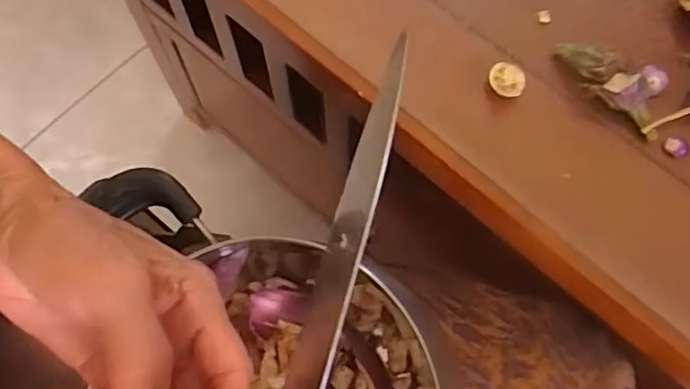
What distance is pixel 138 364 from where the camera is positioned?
203 mm

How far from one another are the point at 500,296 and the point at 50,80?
81.6 centimetres

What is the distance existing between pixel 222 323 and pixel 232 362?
0.016 metres

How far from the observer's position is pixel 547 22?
0.364m

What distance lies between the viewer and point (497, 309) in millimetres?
354

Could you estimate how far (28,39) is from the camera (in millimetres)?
955

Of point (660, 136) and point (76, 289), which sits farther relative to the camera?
point (660, 136)

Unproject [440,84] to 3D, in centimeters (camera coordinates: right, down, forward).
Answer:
(5.7, -6.5, 35.5)

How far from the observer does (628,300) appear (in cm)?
30.9

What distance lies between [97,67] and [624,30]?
31.08 inches

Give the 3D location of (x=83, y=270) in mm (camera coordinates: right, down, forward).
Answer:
(-90, 26, 207)

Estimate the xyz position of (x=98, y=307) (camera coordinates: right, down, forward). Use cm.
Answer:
(-8.5, 3.9, 20.6)

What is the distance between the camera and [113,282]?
8.11 inches

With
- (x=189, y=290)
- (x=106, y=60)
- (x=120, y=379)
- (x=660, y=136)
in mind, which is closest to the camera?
(x=120, y=379)

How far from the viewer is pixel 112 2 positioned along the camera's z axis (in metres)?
0.961

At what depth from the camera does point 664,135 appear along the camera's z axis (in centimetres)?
33.8

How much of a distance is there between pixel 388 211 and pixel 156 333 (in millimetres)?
345

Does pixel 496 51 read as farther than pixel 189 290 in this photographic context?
Yes

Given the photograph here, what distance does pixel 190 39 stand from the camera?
1.963ft

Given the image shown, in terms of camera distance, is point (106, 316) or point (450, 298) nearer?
point (106, 316)

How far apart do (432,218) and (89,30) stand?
0.695 meters

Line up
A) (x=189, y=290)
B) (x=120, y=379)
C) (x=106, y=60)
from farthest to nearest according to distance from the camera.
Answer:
(x=106, y=60) → (x=189, y=290) → (x=120, y=379)
